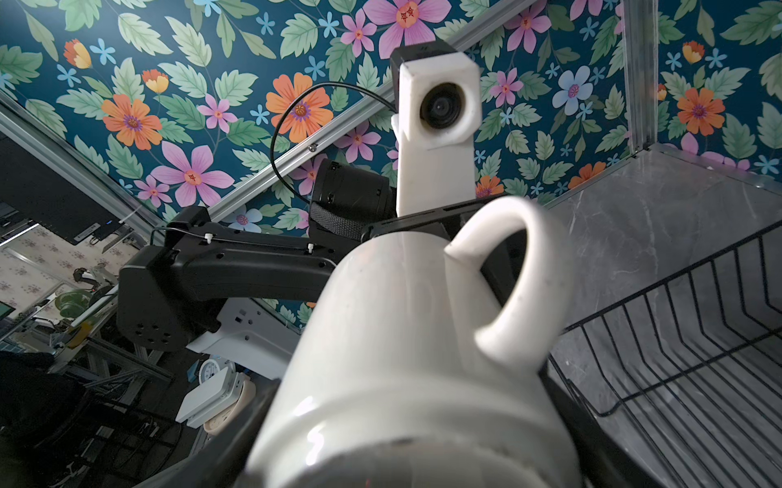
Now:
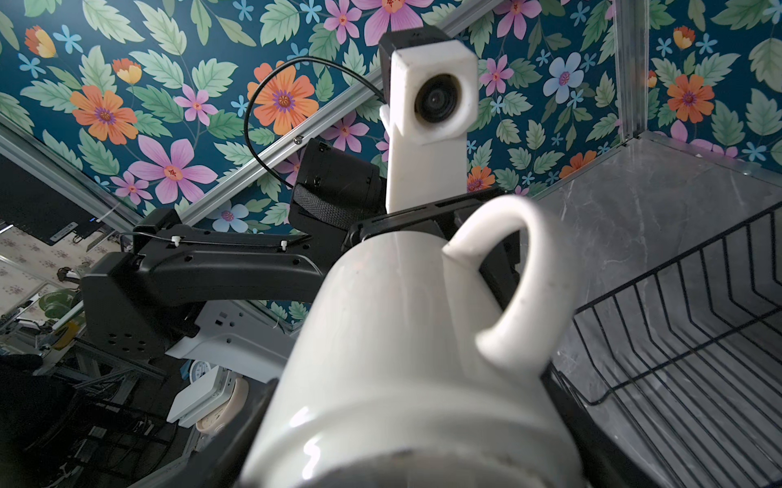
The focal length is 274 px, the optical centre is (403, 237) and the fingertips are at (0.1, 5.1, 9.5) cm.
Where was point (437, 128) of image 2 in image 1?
[442, 134]
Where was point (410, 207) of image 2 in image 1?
[419, 211]
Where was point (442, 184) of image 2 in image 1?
[449, 189]
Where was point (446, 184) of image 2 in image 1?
[453, 189]
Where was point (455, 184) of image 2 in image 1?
[462, 189]
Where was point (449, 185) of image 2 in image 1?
[456, 190]
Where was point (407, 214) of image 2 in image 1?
[415, 217]
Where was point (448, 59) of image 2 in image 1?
[451, 69]
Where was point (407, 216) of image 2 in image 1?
[415, 219]
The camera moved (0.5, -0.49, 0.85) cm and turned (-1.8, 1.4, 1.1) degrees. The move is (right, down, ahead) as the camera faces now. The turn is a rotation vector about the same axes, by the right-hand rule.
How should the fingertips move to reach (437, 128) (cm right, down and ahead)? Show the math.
Same point in image 1: (442, 134)
Lens distortion: small
Corrected for the turn = (442, 134) rotated by (1.8, -1.4, -1.1) degrees = (434, 124)
Disparity in y = 124 - 128 = -4 px, too small to triangulate
Depth by eye: about 12.8 cm
Right of the camera: about 1.6 cm
Down from the camera: about -4.8 cm
Offset = (right, down, depth) - fingertips = (1.6, -4.8, 12.8) - (0.1, 5.1, 9.5) = (1.5, -9.9, 3.3) cm
Would the fingertips close on that exact spot? no
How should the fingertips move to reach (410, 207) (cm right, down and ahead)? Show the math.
Same point in image 1: (419, 211)
Lens distortion: small
Corrected for the turn = (419, 211) rotated by (1.8, -1.4, -1.1) degrees = (412, 202)
Disparity in y = 202 - 207 = -5 px, too small to triangulate
Depth by eye: about 15.4 cm
Right of the camera = (x - centre x) * depth / focal length = (410 - 403) * 15.4 / 274 = 0.4 cm
Down from the camera = (y - centre y) * depth / focal length = (207 - 237) * 15.4 / 274 = -1.7 cm
Offset = (right, down, depth) - fingertips = (0.4, -1.7, 15.4) - (0.1, 5.1, 9.5) = (0.3, -6.8, 5.9) cm
Would the fingertips close on that exact spot? no
